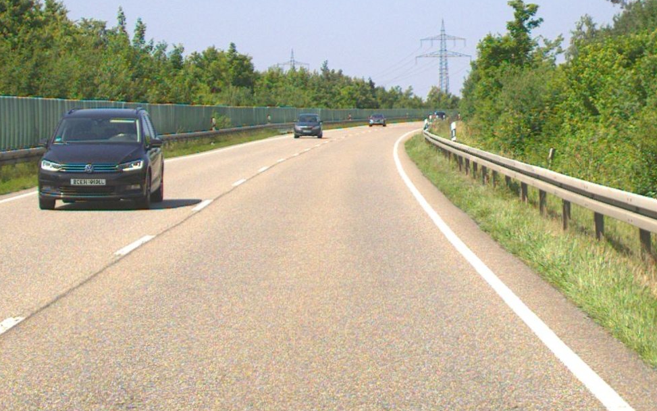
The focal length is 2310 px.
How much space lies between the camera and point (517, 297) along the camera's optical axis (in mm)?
19154

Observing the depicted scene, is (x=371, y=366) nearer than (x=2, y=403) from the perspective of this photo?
No

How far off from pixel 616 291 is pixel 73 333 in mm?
4834

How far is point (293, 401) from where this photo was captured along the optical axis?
1223 cm

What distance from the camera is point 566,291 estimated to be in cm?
1974

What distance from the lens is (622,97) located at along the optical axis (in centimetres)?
5370

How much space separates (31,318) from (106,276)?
4448 millimetres

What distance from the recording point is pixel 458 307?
59.8 ft

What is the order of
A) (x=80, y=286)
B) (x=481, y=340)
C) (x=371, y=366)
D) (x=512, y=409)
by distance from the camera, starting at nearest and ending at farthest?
1. (x=512, y=409)
2. (x=371, y=366)
3. (x=481, y=340)
4. (x=80, y=286)

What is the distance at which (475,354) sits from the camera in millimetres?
14734

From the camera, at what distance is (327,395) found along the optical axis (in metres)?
12.6

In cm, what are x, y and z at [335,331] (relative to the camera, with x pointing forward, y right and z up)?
(1610, 4, -87)

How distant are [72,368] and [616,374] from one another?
10.5 feet

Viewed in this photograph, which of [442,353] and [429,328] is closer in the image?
[442,353]

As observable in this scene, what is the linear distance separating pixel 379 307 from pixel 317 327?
176 centimetres

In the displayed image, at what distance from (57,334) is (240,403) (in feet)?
12.9

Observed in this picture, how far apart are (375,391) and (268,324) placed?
13.4 feet

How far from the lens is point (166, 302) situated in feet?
61.5

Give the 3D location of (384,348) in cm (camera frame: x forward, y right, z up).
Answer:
(1502, 36, -92)

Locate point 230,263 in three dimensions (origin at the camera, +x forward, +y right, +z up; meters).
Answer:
(23.72, -1.00, -0.59)

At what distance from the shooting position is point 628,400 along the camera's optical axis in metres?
12.4

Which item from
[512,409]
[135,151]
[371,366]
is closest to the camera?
[512,409]

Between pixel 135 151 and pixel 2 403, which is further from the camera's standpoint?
pixel 135 151
